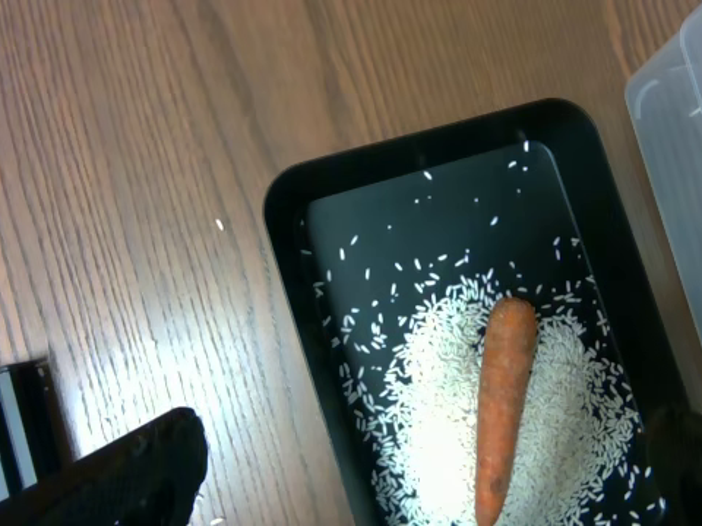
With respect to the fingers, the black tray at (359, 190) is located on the left.
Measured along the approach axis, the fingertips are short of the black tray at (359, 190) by 0.201 m.
